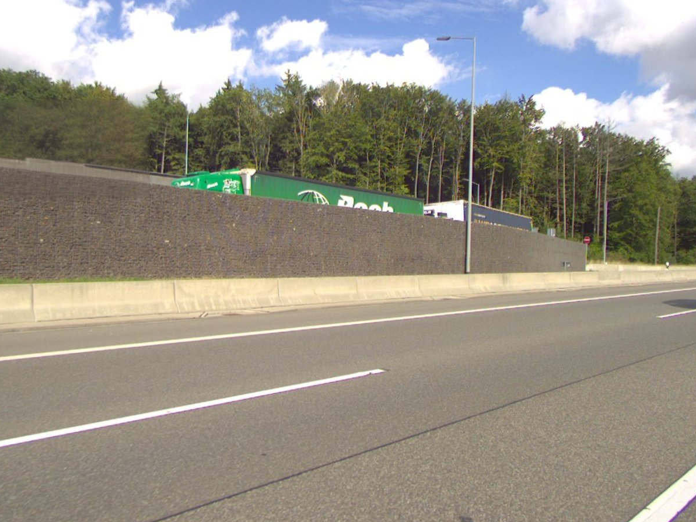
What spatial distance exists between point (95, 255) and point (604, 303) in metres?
16.3

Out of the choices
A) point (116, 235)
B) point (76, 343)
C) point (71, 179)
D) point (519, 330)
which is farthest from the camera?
point (116, 235)

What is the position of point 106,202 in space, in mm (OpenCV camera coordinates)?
(-7134, -1683, 16312)

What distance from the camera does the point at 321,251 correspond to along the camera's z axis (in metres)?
23.4

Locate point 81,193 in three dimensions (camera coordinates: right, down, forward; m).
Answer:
(-7.64, -1.88, 15.73)

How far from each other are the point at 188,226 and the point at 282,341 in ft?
32.2

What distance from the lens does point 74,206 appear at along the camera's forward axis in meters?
15.5

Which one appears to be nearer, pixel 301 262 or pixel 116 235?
pixel 116 235

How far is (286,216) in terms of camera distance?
21832 millimetres

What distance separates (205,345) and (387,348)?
294 centimetres

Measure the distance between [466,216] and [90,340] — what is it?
30995 mm

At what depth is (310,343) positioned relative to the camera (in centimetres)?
973

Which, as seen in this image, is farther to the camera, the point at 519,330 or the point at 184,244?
the point at 184,244

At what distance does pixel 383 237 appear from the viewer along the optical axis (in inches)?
1035

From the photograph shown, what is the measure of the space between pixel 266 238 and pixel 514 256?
19.6 meters

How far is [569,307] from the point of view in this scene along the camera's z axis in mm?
18398

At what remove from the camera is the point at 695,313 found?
17.4 metres

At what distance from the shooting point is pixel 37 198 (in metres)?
14.8

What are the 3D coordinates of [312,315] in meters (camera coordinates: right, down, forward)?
(-0.88, 1.30, 14.39)

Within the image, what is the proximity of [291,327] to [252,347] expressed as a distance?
276 centimetres

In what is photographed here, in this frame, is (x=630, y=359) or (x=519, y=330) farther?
(x=519, y=330)

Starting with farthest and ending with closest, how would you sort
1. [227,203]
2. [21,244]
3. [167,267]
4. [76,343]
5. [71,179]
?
1. [227,203]
2. [167,267]
3. [71,179]
4. [21,244]
5. [76,343]

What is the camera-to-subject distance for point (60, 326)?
1091cm
